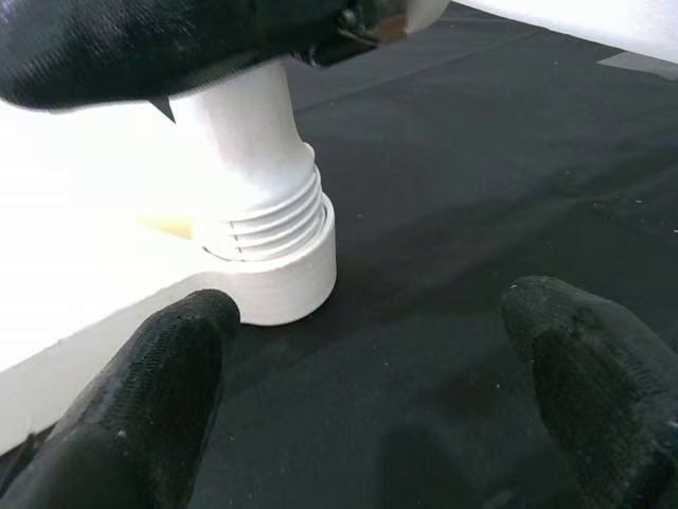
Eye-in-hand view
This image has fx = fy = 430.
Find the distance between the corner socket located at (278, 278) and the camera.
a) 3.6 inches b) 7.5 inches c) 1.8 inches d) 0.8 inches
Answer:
b)
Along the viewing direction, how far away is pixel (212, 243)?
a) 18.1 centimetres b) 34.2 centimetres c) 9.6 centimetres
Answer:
a)
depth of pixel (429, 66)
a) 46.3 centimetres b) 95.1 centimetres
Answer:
a)
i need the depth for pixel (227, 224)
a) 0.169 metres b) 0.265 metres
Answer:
a)
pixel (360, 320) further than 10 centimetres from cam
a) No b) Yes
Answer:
b)
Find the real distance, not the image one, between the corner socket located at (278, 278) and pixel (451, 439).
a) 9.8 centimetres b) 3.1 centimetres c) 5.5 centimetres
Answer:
a)
